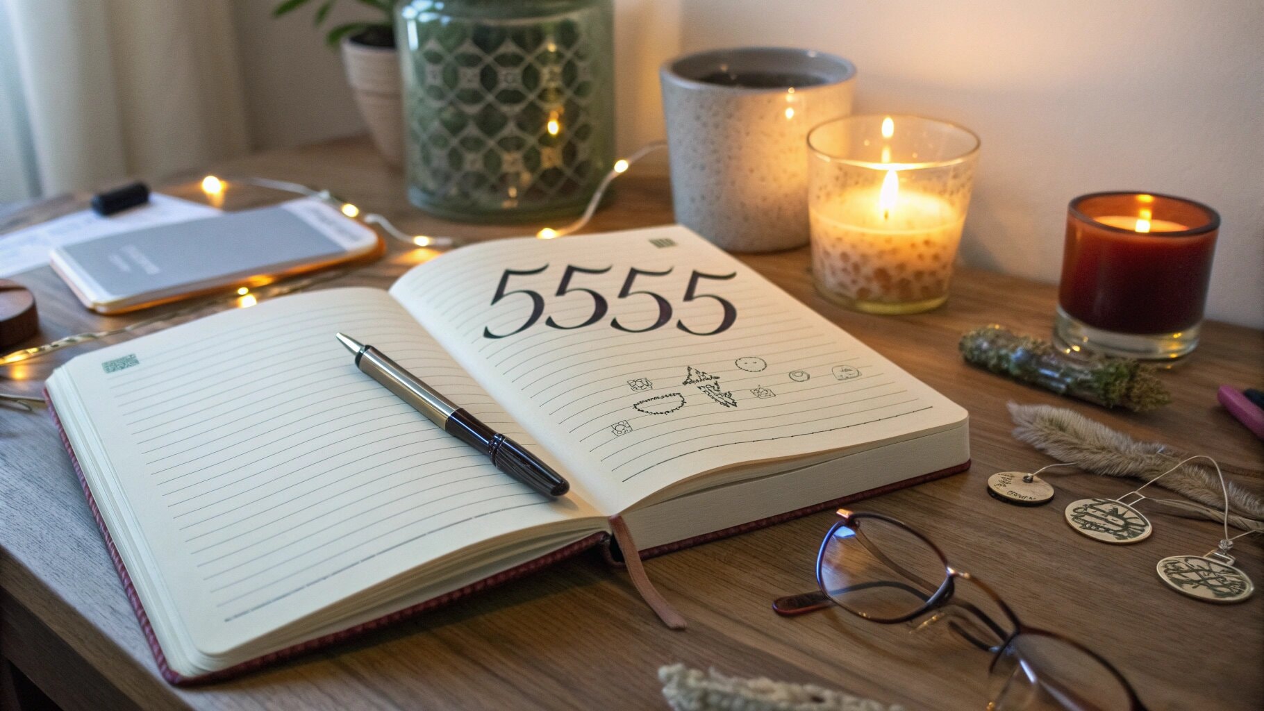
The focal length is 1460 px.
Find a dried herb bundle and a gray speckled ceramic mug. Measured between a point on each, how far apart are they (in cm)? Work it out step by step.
Dried herb bundle: at (1065, 370), depth ≈ 63.7 cm
Gray speckled ceramic mug: at (747, 138), depth ≈ 75.7 cm
Offset across the image ≈ 17.5 cm
Depth offset = 75.7 - 63.7 = 12.0 cm
Distance = √(offset across the image² + depth offset²) = √(17.5² + 12.0²) = 21.2 cm
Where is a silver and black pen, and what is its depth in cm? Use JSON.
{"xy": [456, 419], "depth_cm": 55.9}
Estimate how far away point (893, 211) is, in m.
0.707
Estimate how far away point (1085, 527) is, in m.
0.555
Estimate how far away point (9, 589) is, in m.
0.540
